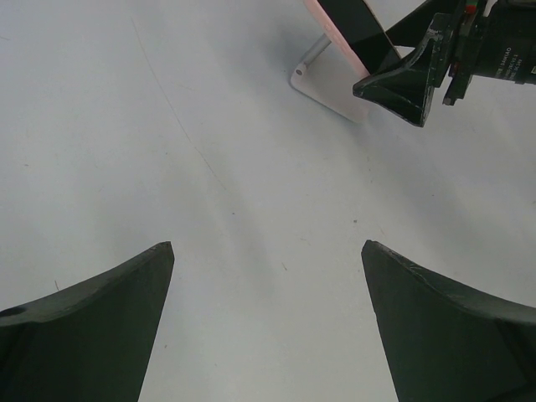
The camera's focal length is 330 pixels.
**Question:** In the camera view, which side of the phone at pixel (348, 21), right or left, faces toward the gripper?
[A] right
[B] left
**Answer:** B

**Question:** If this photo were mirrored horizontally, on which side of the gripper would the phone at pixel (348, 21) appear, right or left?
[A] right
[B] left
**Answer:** B

